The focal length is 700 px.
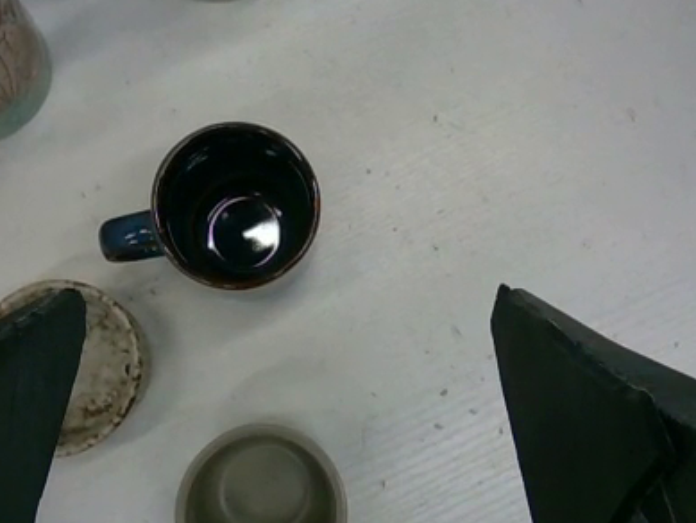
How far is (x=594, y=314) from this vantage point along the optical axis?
13.43 inches

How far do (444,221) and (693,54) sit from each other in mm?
159

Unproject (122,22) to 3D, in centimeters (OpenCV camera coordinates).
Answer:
(-11.4, -12.1, 34.1)

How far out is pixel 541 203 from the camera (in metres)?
0.345

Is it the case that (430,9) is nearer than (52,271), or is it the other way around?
(52,271)

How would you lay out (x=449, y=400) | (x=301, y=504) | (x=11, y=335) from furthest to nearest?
(x=449, y=400), (x=301, y=504), (x=11, y=335)

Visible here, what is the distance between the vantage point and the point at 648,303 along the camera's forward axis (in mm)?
344

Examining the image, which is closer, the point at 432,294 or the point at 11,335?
the point at 11,335

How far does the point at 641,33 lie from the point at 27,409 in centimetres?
34.7

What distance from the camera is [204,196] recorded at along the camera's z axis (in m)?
0.304

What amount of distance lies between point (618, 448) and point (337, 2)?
30.2 cm

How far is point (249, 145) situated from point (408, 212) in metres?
0.099

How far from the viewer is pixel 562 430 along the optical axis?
0.114 meters

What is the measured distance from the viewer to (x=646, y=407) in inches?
3.50

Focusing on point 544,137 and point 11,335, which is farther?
point 544,137

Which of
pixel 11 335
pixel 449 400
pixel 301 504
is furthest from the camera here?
pixel 449 400

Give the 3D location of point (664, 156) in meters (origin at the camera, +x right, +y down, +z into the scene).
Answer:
(0.159, -0.053, 0.353)

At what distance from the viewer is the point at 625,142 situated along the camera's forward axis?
35.2 centimetres

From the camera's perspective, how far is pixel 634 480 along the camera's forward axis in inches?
3.57

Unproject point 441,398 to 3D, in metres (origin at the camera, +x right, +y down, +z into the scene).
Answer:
(0.043, 0.063, 0.332)

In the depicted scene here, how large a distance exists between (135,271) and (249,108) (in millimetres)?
97

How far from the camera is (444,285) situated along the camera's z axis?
0.338 metres

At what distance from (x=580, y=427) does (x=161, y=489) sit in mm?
255
